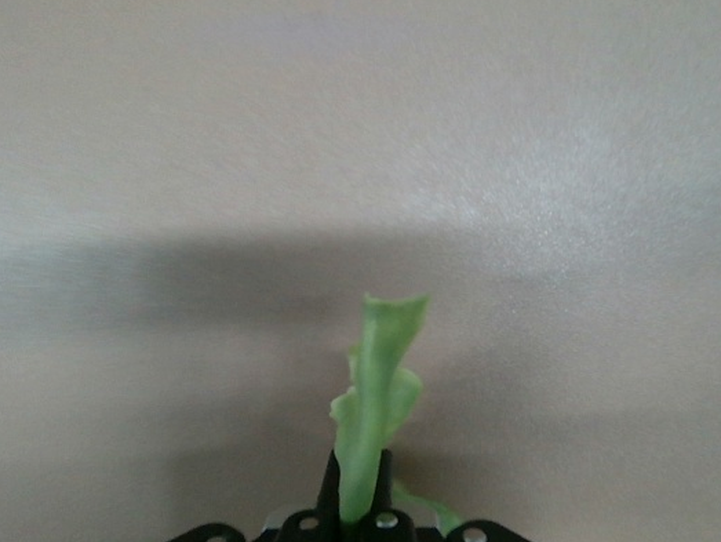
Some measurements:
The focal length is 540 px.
What's the depth of point column 528, row 346 in this frame? Answer in millimeters. Answer in a sentence. -> By my estimate, point column 528, row 346 is 167mm from the camera.
how far point column 487, row 346 from point column 528, row 346
Answer in millimeters. Answer in a sentence. -> distance from point column 487, row 346 to point column 528, row 346 is roughly 13mm
What depth does the camera see point column 302, row 134 at? Answer in millimeters. Answer in a sentence. -> The camera sees point column 302, row 134 at a depth of 169mm.
please estimate depth for point column 470, row 219
Answer in millimeters. Answer in a sentence. -> The range from the camera to point column 470, row 219 is 166mm.
How far apart, point to point, are point column 302, row 134 and point column 470, row 219? Answer in millimeters. Answer in a sentence. -> The 3D distance between point column 302, row 134 and point column 470, row 219 comes to 59mm.
From the viewpoint of this shot, is point column 252, row 326 under 100mm away? Return a boolean. -> false
Please give distance of point column 252, row 326 from point column 564, row 246. Answer in millimeters. Answer in a sentence. -> Point column 564, row 246 lies at a distance from point column 252, row 326 of about 102mm.
